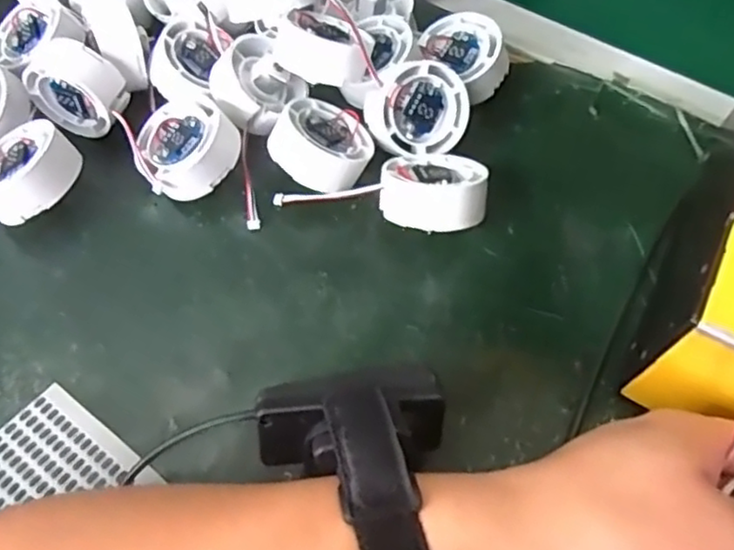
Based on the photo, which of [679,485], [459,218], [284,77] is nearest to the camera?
[679,485]

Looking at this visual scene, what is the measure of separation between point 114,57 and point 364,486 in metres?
0.270

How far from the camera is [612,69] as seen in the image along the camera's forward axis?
450mm

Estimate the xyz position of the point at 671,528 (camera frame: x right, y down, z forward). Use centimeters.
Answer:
(9.1, 7.6, 22.1)

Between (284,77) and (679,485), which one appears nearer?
(679,485)

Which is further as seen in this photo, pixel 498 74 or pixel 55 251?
pixel 498 74

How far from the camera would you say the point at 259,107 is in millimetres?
371

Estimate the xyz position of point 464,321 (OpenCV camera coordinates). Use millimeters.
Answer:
(47, 22, 336)

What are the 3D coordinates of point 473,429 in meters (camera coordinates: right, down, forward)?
(0.047, 0.069, 0.314)

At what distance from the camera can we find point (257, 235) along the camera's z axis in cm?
35.9

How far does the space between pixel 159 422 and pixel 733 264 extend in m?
0.249

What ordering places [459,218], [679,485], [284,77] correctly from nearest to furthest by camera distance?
[679,485] → [459,218] → [284,77]

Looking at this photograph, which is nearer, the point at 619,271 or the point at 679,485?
the point at 679,485

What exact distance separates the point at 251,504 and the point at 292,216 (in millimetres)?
180

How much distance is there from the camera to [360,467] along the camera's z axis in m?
0.224

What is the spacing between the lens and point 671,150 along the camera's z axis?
16.31 inches

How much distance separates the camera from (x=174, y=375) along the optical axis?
1.029ft

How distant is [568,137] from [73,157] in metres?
0.288

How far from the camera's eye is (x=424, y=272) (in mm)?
355

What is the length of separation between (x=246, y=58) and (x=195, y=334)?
164 millimetres

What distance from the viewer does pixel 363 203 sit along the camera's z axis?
37.8 centimetres

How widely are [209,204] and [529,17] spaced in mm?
263

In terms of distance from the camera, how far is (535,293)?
1.157 ft
